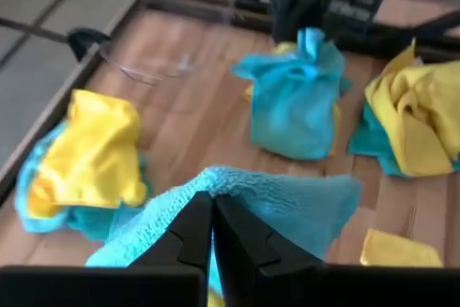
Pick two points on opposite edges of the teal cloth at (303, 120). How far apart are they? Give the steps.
Physical size ≈ 17.3 cm
Opposite edges: (285, 53), (313, 158)
Size in the image = √((313 − 285)² + (158 − 53)²) = 109 px
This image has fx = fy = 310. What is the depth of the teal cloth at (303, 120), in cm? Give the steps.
Distance = focal length × physical size ÷ size in the image = 310 × 17.3 ÷ 109 = 49.2 cm
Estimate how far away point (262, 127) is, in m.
0.495
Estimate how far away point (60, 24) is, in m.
2.050
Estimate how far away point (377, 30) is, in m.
0.574
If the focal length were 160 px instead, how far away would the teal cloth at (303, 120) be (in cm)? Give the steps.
Distance = focal length × physical size ÷ size in the image = 160 × 17.3 ÷ 109 = 25.4 cm
